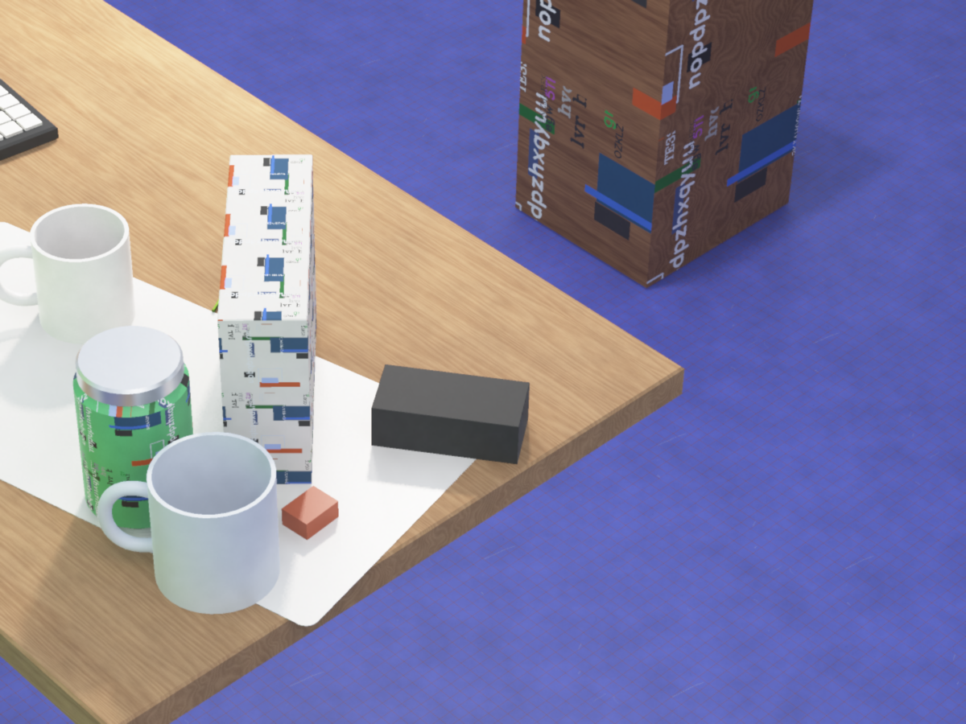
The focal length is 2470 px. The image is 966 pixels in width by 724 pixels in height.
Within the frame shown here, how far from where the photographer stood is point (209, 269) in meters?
1.99

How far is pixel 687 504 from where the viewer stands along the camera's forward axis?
3.10 meters

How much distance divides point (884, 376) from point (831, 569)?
1.285ft

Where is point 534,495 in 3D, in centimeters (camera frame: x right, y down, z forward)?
(6.4, 16.8, 311.1)

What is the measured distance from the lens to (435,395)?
5.942ft

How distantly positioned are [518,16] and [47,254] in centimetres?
222.7

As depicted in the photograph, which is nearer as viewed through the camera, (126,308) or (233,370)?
(233,370)

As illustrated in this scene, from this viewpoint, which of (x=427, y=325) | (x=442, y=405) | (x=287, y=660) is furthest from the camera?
(x=287, y=660)

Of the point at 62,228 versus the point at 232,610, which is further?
the point at 62,228

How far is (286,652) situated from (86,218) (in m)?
1.07

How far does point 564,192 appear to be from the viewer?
137.15 inches

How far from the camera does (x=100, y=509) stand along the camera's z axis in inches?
66.07

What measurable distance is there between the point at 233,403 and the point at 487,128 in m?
2.06

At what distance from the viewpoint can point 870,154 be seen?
3719mm

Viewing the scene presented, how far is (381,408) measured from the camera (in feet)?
5.90

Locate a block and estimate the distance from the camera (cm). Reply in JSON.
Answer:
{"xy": [450, 413], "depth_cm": 179.5}

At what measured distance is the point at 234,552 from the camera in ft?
5.42

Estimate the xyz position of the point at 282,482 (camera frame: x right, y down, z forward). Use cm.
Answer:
(-14.5, 8.7, 178.4)
